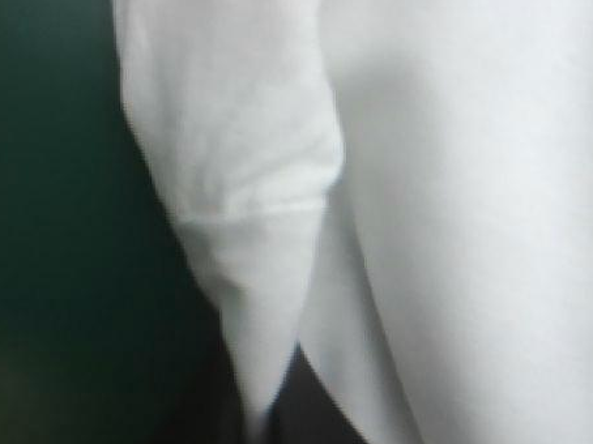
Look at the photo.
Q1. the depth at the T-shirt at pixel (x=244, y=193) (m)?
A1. It's 0.114 metres away.

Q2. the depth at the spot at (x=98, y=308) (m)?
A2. It's 0.117 metres away.

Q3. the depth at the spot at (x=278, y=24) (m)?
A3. It's 0.113 metres away.

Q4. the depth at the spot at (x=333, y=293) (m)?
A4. It's 0.126 metres away.

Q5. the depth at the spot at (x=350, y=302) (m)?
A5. It's 0.128 metres away.

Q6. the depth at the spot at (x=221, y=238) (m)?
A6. It's 0.113 metres away.

